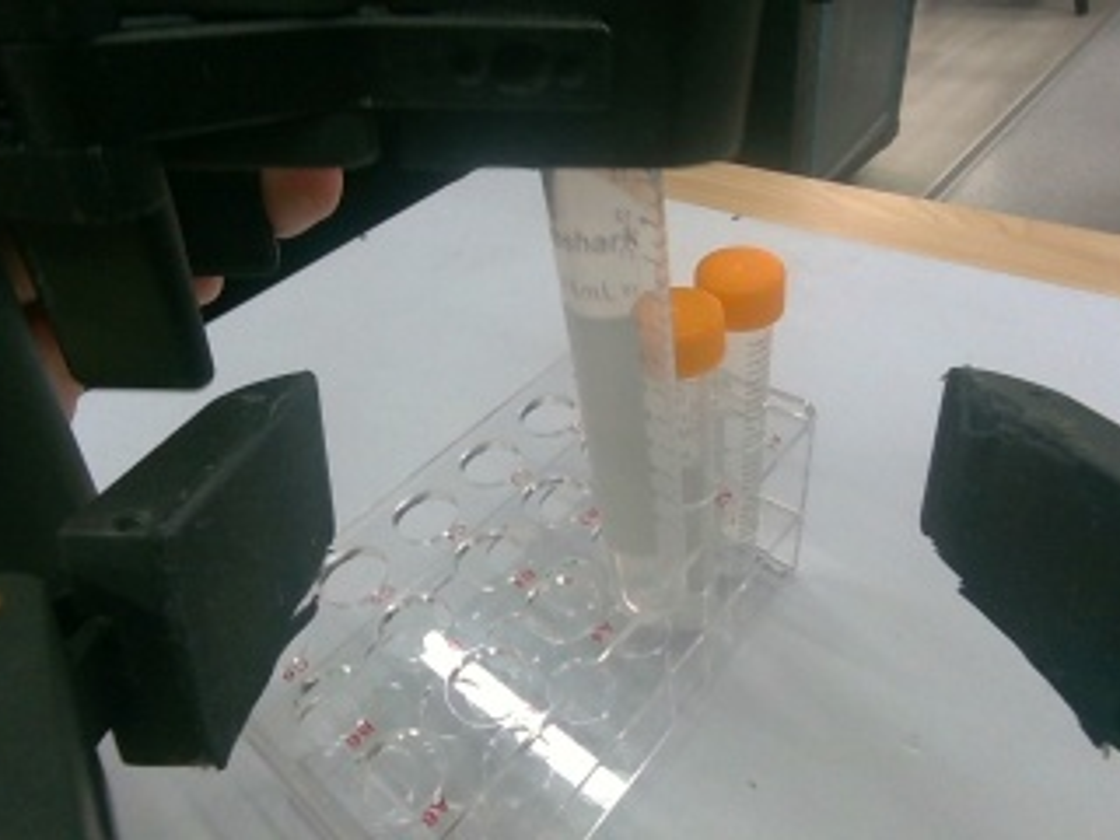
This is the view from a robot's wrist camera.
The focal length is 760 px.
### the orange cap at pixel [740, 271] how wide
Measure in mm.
18

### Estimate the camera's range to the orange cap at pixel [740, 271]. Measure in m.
0.173

